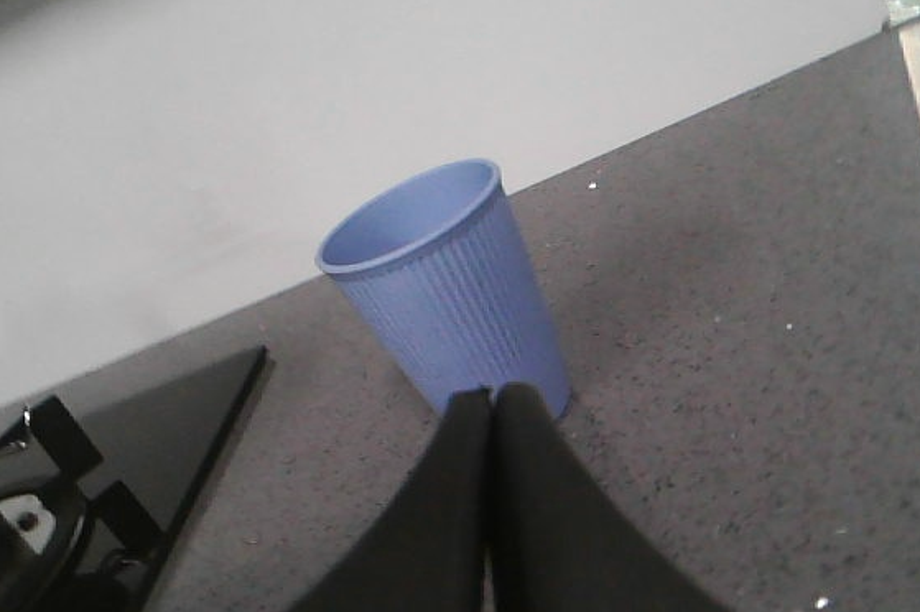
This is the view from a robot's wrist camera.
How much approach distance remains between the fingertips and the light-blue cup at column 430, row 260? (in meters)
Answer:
~0.168 m
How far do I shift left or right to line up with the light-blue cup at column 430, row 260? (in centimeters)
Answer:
2.3 cm to the left
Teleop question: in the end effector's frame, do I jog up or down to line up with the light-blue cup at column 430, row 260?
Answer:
down
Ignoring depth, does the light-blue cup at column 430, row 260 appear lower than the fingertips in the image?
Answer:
no
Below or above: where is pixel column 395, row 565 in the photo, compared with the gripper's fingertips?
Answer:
below
